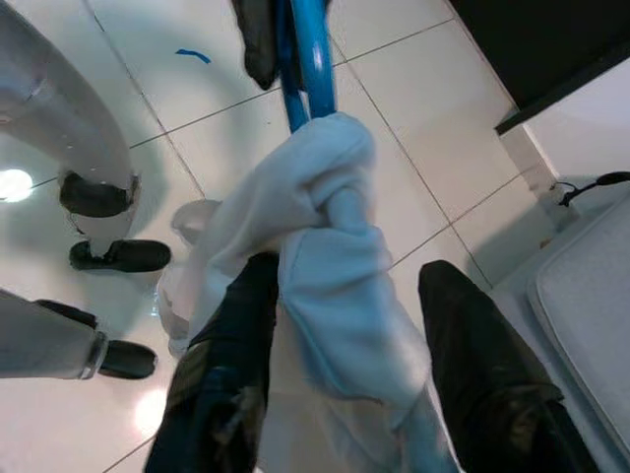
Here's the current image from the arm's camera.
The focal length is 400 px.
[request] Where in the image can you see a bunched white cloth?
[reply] (x=325, y=246)
